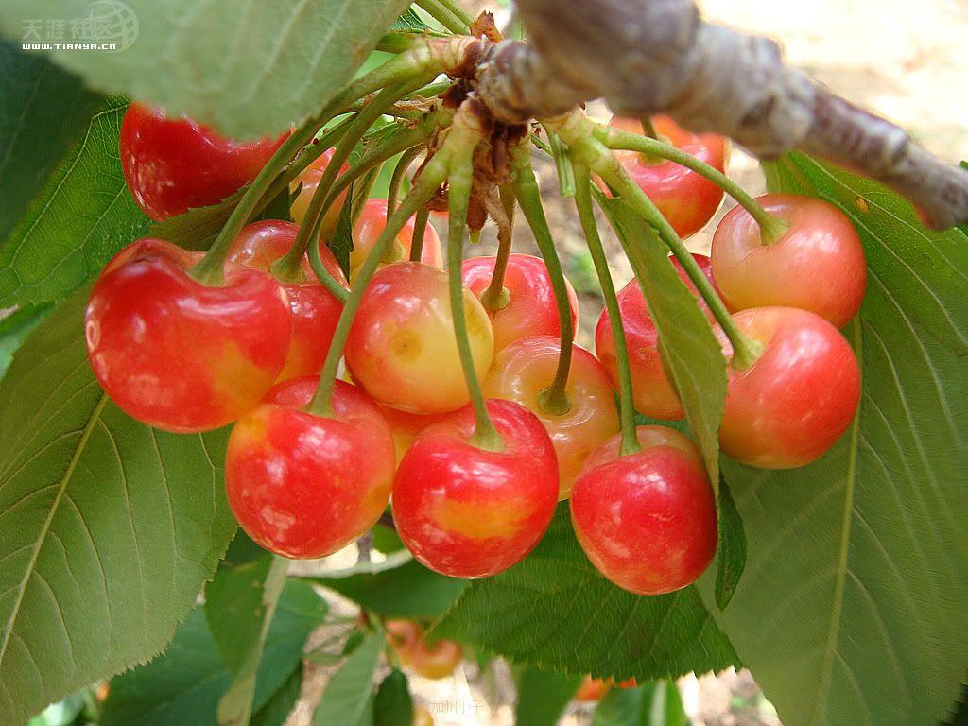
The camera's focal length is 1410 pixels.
The straight-line distance between the pink and yellow cherry seen at 185,337 and the cherry cluster seen at 422,366 is 1 inch.
The depth offset of pixel 138,154 relative to the pink and yellow cherry seen at 185,337 is 1 inch.
Between the green cherry stem seen at 456,295 and pixel 908,183, the object deeper in the scene is the green cherry stem seen at 456,295.
In camera coordinates, the cherry cluster seen at 422,366 has a depth of 6 inches.
The range from the camera to pixel 563,395 is 7 inches.
